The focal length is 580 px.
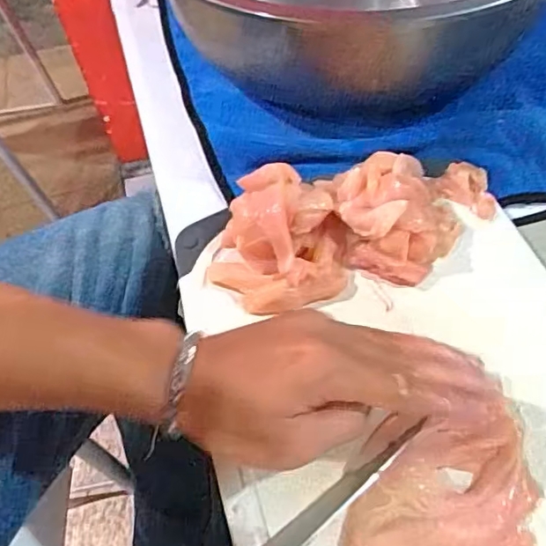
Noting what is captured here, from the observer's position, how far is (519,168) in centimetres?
42.9

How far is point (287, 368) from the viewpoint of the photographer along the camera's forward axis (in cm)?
26.2

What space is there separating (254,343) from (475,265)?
184 mm

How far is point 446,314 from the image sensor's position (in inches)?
14.81

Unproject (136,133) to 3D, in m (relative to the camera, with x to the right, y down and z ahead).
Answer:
(-0.257, -0.262, 1.083)

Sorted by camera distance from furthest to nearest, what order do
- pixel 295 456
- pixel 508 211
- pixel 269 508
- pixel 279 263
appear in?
1. pixel 508 211
2. pixel 279 263
3. pixel 269 508
4. pixel 295 456

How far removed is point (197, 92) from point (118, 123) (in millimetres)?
632

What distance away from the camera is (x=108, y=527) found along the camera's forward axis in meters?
0.80

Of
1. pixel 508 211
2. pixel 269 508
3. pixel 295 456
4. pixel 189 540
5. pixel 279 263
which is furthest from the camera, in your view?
pixel 189 540

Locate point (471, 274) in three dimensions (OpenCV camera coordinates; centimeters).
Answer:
(13.2, 0.1, 38.3)

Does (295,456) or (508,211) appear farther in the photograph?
(508,211)

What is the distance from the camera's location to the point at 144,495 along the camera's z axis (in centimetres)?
55.4

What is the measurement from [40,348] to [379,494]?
18.7 centimetres

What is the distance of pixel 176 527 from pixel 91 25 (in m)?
0.74

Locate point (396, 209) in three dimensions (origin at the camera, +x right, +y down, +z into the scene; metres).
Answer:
(0.077, -0.040, 0.358)

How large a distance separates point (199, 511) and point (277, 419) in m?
0.34

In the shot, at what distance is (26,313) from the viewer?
11.05 inches

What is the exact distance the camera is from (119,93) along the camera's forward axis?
1007mm

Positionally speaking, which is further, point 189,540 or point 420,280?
point 189,540

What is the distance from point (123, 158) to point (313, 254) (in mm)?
832

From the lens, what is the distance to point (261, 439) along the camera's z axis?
10.50 inches

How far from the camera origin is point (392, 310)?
0.37 m

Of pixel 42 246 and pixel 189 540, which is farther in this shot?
pixel 189 540
